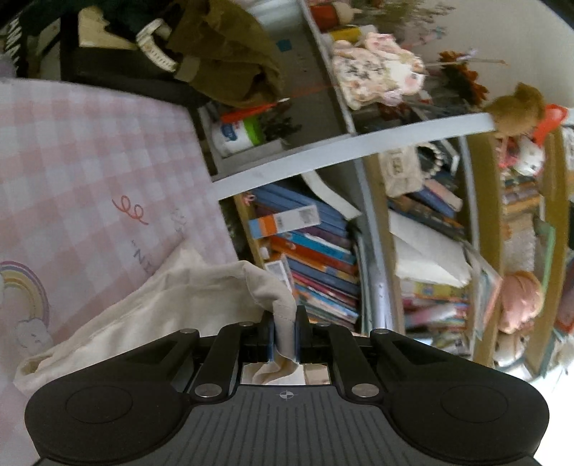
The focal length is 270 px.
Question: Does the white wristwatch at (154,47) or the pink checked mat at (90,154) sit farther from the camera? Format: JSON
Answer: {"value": "white wristwatch"}

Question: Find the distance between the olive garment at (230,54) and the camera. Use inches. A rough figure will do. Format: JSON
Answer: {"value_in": 13}

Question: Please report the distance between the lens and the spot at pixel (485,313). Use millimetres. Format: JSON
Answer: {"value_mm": 554}

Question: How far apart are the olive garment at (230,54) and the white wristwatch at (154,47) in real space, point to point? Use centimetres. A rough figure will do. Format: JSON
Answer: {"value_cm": 12}

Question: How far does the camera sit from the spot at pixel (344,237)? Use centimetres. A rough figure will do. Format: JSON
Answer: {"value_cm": 62}

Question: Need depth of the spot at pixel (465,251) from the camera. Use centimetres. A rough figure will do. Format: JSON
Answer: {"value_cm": 57}

